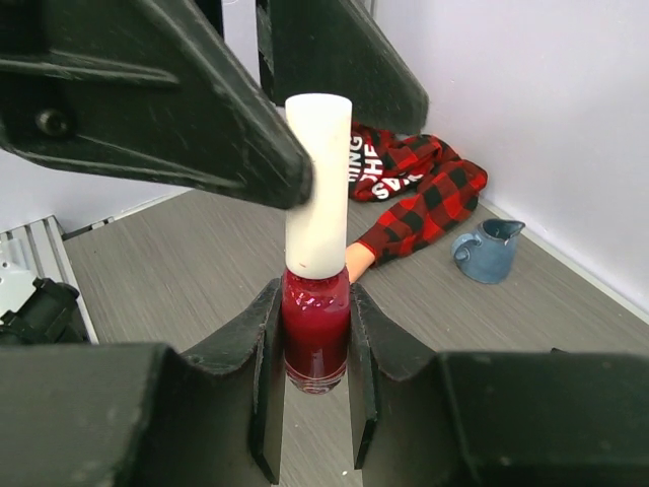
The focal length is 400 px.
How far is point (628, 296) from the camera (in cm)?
64.5
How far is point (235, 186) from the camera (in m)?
0.09
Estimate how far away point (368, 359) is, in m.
0.08
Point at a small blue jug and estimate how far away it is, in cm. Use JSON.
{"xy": [483, 253], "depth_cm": 62.4}
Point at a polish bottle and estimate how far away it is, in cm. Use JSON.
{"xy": [318, 117], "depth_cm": 8.5}
